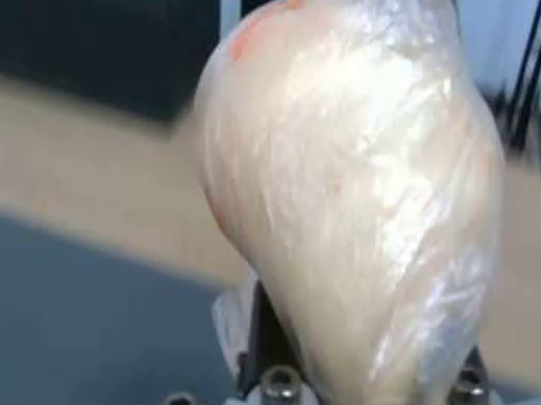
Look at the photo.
- the spot at pixel column 481, row 59 or the spot at pixel column 102, row 43 nearer to camera
Return JSON.
- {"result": "spot at pixel column 102, row 43"}
- Which one's nearer, the spot at pixel column 84, row 331 or the spot at pixel column 39, row 115? Return JSON.
- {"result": "spot at pixel column 84, row 331"}
- Kindly provide the distance between the spot at pixel column 11, row 294 and the spot at pixel column 39, row 115. [inches] Return JSON.
- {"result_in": 7.1}
- Less than 30 in from the camera: is that where the spot at pixel column 514, row 325 is? Return JSON.
- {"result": true}
- Work out how far the spot at pixel column 514, row 325 is from the spot at pixel column 102, row 43. [inches] Return JSON.
- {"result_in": 14.4}
- How much distance separates the camera from the spot at pixel column 44, row 218 in inches? Return JSON.
- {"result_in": 14.1}
